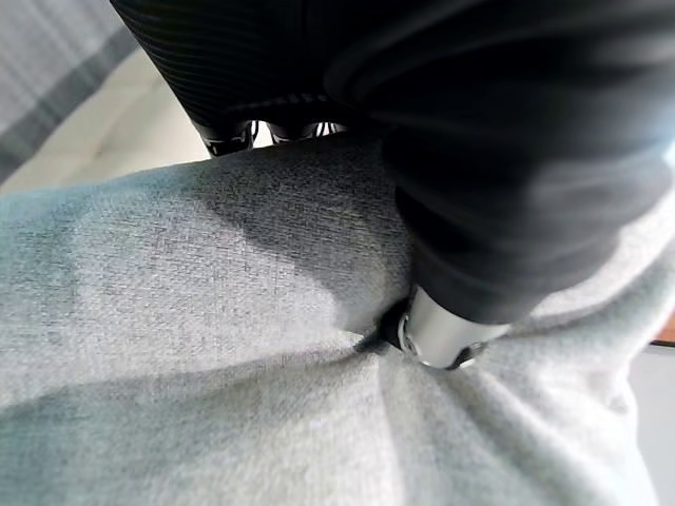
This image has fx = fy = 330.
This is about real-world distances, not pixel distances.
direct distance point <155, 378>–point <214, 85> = 8 cm.
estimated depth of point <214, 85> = 8 cm.
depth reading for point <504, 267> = 7 cm.
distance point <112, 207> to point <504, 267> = 8 cm.
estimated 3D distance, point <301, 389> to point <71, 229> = 6 cm.
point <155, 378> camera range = 8 cm.
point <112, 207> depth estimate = 7 cm.
